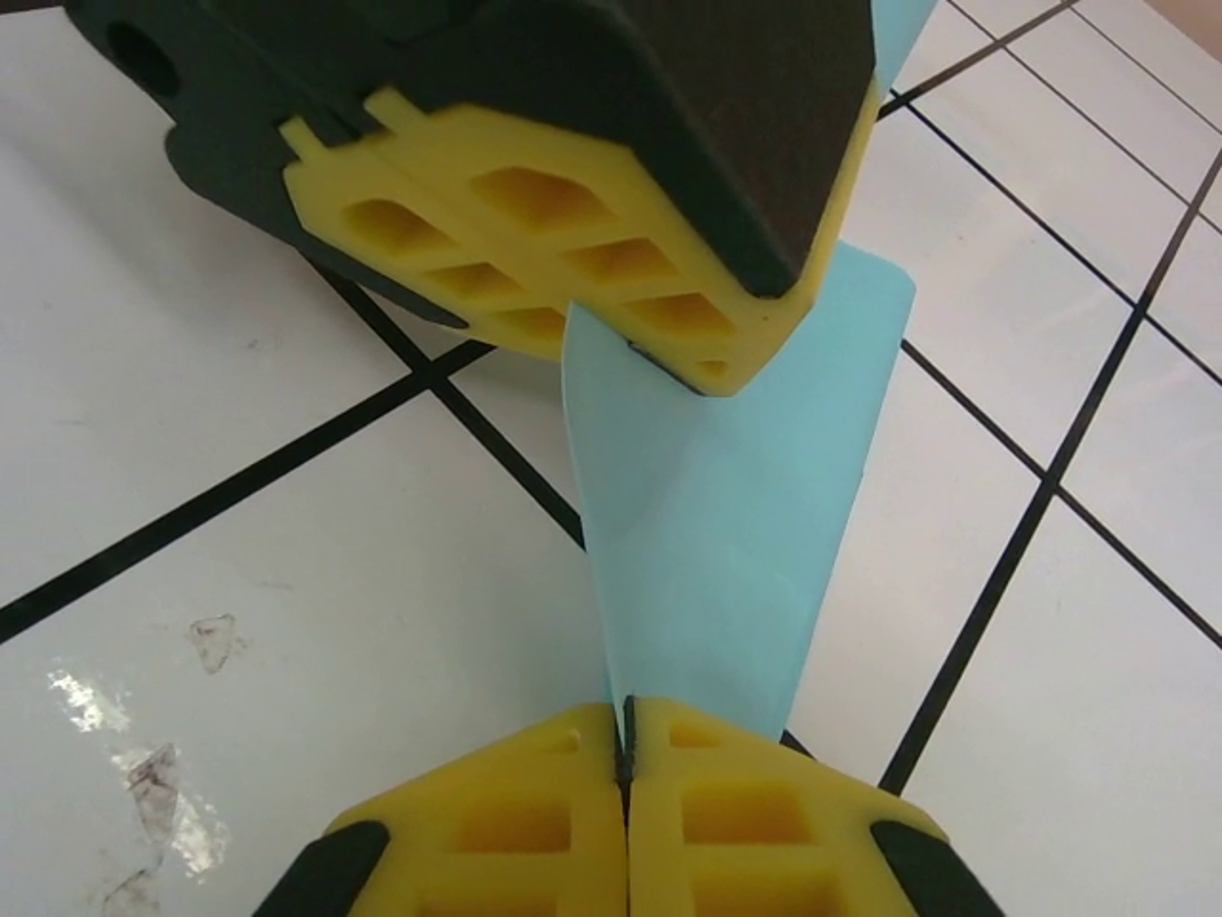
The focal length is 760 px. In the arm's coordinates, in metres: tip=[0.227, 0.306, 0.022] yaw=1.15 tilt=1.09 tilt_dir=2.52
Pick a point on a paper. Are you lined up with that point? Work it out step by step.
Paper: pixel (736, 533)
Going straight down, the gripper lands at: (589, 769)
Error right in the image ≈ 0.024 m
Error up in the image ≈ 0.038 m
Image right, in the arm's axes = (cos(yaw), sin(yaw)) = (cos(1.15), sin(1.15)) = (0.408, 0.913)
Image up, in the arm's axes = (-sin(yaw), cos(yaw)) = (-0.913, 0.408)
Move = error right × image right + error up × image up = 0.024 × (0.408, 0.913) + 0.038 × (-0.913, 0.408) = (-0.025, 0.037) m
Goal = tip + move = (0.227, 0.306) + (-0.025, 0.037) = (0.202, 0.343) m
Distance to move = √((-0.025)² + 0.037²) = 0.045 m
Lined up (within 0.02 m)? 0.045 ≥ 0.02, so no
